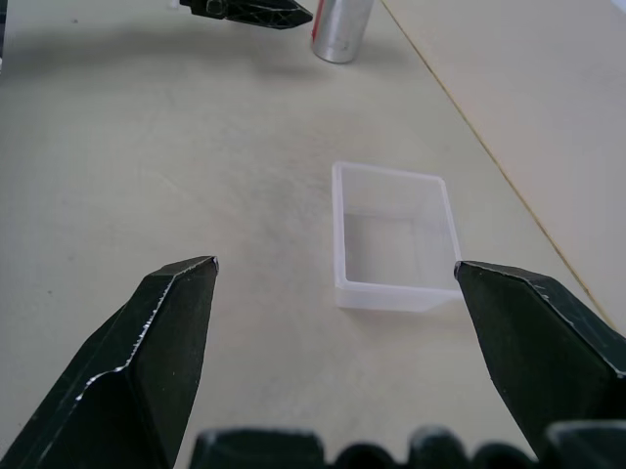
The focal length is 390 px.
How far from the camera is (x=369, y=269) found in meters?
0.25

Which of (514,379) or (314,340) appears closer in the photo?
(514,379)

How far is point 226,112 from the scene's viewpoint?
12.09 inches

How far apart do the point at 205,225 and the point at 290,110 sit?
135 millimetres

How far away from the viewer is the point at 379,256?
0.26 metres

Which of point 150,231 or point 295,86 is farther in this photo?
point 295,86

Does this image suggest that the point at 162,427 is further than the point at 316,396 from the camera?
No

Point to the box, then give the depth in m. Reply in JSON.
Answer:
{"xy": [396, 236], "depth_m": 0.269}

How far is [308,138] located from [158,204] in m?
0.13

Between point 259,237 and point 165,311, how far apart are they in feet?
0.59

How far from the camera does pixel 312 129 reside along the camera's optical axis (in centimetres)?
31.6

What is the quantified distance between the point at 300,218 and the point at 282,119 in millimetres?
99

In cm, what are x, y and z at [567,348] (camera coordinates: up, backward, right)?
(-2.0, -6.4, 4.4)

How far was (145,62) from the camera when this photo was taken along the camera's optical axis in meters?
0.32

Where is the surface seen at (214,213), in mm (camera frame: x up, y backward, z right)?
(13, -253, -61)

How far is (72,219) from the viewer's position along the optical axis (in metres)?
0.23

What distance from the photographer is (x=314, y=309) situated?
22.8cm

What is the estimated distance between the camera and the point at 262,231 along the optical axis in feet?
0.83
